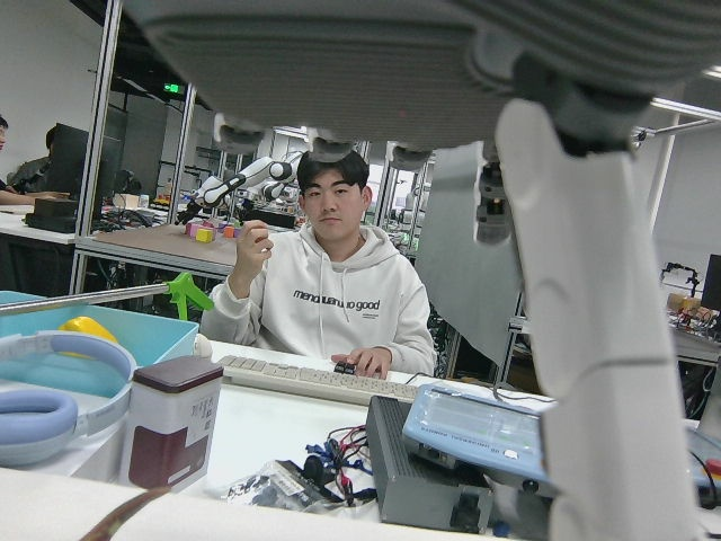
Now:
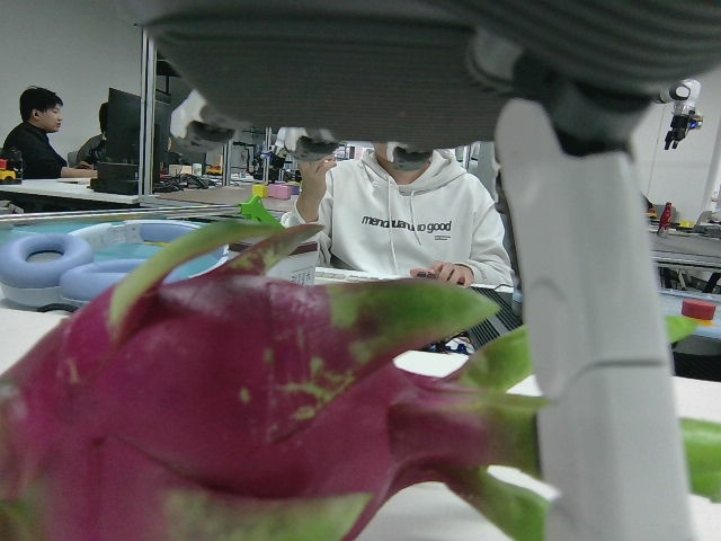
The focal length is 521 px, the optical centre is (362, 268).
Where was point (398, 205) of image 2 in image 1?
[330, 282]
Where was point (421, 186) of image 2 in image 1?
[354, 264]
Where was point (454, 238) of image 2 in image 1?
[381, 317]
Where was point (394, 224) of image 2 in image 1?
[325, 300]
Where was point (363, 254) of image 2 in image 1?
[291, 327]
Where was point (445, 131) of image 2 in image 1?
on the gripper
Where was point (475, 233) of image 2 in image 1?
[402, 314]
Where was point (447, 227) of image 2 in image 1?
[376, 306]
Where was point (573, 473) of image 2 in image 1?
on the gripper
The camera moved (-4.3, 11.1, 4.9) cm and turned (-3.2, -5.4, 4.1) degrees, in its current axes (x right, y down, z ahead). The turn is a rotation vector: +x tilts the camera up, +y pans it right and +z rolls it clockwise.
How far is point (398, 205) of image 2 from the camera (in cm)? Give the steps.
Same point in image 1: (330, 282)
Lens distortion: small
Corrected for the turn = (330, 282) rotated by (3.2, 5.4, -4.1) degrees = (379, 253)
Parallax in y = 253 − 205 = 48 px
Pixels from centre = 253 − 268 = -15 px
Depth = (focal length × move down − pixels from centre × move ahead) ÷ parallax = (521 × 11.1 − (-15) × 4.9) ÷ 48 = (5783.1 − (-73.5)) ÷ 48 = 5856.6 ÷ 48 = 122.0 cm
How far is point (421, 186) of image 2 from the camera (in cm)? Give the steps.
Same point in image 1: (354, 264)
Lens distortion: small
Corrected for the turn = (354, 264) rotated by (3.2, 5.4, -4.1) degrees = (402, 234)
Parallax in y = 234 − 186 = 48 px
Pixels from centre = 234 − 268 = -34 px
Depth = (focal length × move down − pixels from centre × move ahead) ÷ parallax = (521 × 11.1 − (-34) × 4.9) ÷ 48 = (5783.1 − (-166.6)) ÷ 48 = 5949.7 ÷ 48 = 124.0 cm
